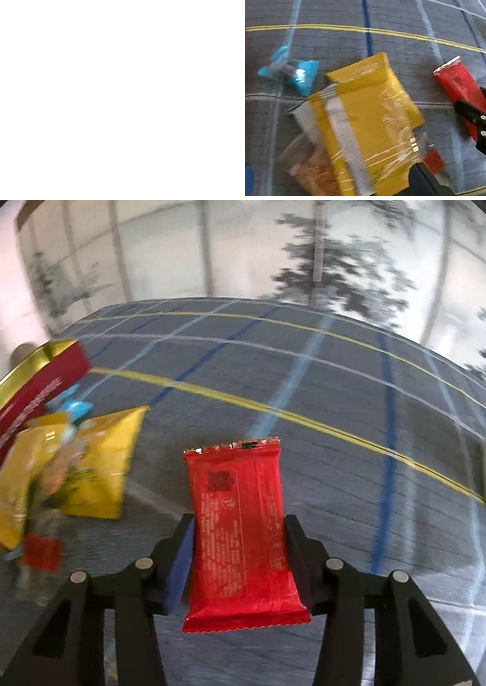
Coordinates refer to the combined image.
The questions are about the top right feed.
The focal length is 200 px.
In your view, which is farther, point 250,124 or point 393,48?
point 393,48

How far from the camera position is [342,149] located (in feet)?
0.482

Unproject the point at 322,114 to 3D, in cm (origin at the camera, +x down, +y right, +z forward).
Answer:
(1.3, -3.5, 16.4)

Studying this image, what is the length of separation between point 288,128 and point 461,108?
195 mm

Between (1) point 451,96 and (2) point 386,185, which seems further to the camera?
(1) point 451,96

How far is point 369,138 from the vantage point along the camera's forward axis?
15.2cm

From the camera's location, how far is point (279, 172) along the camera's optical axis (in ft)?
0.547

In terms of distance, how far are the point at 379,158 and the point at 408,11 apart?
0.257 metres

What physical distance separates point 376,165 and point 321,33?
0.183 m

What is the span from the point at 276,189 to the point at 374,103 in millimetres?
117

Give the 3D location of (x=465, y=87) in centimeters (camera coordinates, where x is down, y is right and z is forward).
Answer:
(-1.4, 13.0, 24.2)

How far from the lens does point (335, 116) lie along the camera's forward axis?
0.506ft

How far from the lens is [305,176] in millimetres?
156

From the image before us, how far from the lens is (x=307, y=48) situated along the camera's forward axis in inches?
9.34

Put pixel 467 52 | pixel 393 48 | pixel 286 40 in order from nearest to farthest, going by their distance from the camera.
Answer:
pixel 286 40, pixel 393 48, pixel 467 52

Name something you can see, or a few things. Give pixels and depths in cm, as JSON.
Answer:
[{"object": "yellow packs", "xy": [365, 121], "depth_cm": 15.6}]

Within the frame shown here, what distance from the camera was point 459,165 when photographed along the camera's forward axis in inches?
8.26

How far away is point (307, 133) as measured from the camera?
0.175 m
